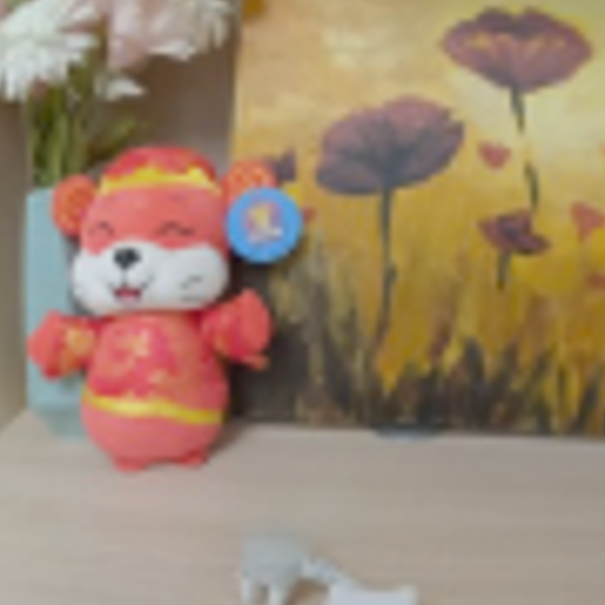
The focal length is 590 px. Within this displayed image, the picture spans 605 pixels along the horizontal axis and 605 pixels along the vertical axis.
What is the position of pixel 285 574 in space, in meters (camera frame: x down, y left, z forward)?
(0.123, 0.011, 0.250)

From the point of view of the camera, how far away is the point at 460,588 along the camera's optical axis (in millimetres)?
271

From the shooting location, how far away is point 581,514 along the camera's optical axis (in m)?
0.320

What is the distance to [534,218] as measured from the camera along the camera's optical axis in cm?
39.5

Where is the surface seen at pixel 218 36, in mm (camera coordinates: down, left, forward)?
(-204, 70, 410)

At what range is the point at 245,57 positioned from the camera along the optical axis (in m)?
0.435

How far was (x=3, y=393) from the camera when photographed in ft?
1.671

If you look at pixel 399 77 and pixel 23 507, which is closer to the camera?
pixel 23 507

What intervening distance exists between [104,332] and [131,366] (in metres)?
0.036

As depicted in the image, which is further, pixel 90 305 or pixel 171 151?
pixel 171 151

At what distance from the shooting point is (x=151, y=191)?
0.390 metres

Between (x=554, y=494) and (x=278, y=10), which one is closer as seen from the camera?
(x=554, y=494)

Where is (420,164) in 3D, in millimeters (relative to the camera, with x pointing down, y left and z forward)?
(-101, -80, 411)

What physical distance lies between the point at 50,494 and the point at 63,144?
257 mm

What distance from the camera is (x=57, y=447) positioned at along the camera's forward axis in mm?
456

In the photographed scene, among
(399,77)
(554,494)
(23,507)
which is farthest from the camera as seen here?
(399,77)

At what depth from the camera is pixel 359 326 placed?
1.406 feet

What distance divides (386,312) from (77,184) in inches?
9.78

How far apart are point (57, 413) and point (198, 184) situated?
0.216m

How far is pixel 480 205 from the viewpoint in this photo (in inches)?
15.86

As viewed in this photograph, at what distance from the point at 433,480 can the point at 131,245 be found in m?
0.254

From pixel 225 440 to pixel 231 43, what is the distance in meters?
0.322

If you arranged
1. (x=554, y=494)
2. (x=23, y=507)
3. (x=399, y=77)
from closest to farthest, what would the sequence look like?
(x=554, y=494), (x=23, y=507), (x=399, y=77)
